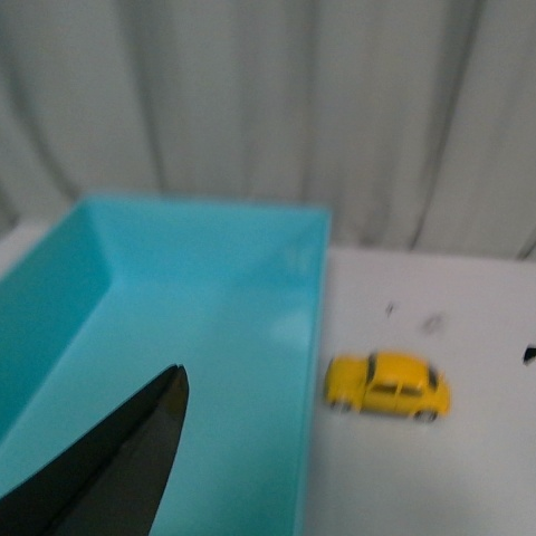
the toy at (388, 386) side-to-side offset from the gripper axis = 4.5 centimeters to the right.
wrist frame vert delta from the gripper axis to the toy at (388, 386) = 18.5 centimeters down.
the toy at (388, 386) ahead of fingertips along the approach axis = 18.5 centimeters.
